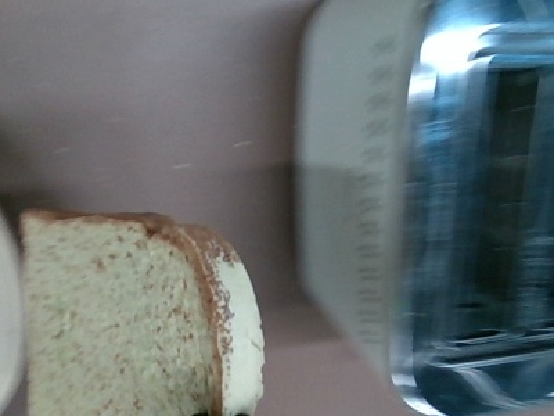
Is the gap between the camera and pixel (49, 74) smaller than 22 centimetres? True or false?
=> False.
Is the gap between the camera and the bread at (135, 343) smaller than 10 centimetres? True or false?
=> False.
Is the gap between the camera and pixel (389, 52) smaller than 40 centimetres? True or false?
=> True.
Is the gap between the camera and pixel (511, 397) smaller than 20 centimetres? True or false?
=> False.
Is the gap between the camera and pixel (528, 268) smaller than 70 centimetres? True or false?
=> True.
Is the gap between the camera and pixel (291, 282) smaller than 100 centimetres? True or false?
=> True.
